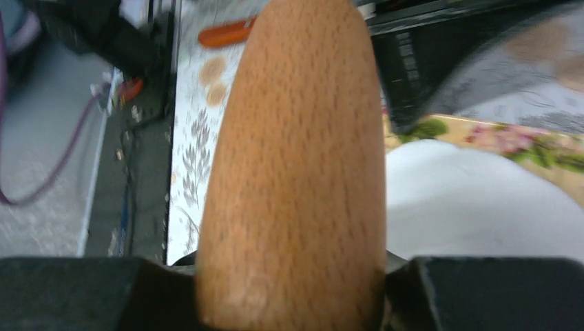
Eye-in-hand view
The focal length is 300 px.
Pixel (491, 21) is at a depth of 5.6 inches.
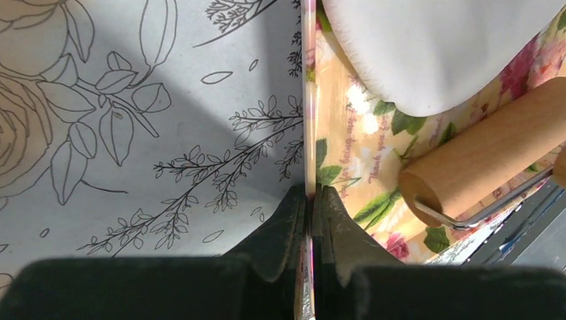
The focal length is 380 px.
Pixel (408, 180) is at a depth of 6.5 inches.
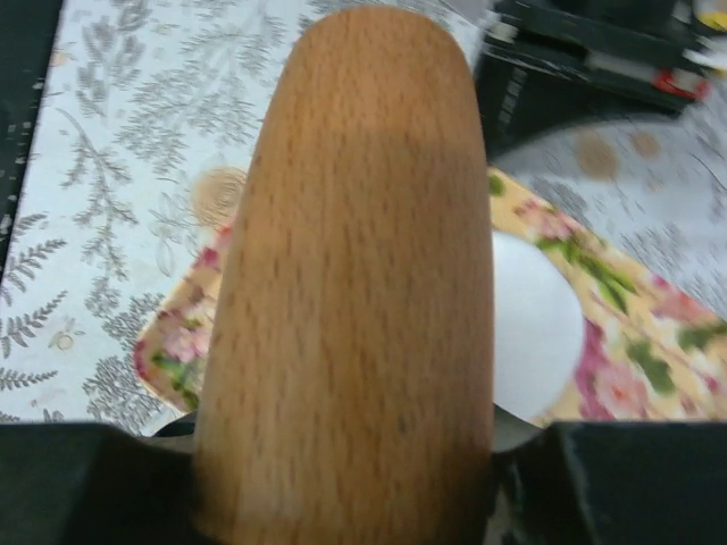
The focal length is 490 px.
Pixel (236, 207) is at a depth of 11.3 inches.
